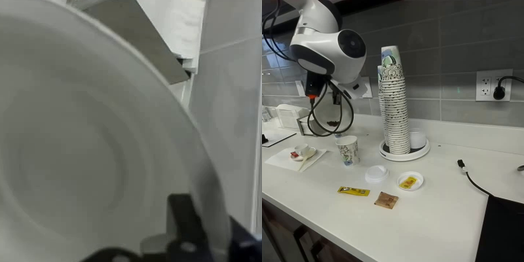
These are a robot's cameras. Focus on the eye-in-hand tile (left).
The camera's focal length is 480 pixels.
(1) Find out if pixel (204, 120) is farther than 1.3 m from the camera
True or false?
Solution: false
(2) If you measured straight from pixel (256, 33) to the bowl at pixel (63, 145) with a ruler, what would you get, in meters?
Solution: It's about 0.565 m.
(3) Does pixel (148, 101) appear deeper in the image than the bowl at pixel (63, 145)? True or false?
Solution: false
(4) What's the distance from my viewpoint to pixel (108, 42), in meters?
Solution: Roughly 0.136 m.
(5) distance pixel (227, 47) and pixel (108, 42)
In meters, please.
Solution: It's about 0.604 m.
